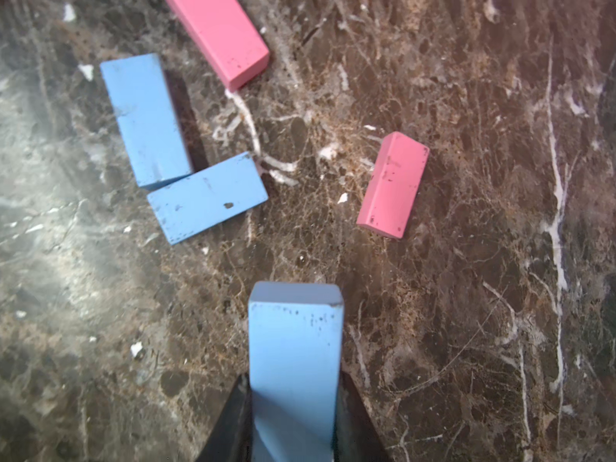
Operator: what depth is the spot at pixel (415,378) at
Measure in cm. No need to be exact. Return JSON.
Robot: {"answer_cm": 20}
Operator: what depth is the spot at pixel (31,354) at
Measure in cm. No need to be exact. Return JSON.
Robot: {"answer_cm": 13}
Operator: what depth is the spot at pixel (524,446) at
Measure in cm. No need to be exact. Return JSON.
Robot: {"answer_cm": 24}
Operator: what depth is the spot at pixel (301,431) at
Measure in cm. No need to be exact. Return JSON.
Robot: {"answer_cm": 8}
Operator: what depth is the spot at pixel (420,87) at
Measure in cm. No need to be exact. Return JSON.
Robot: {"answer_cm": 19}
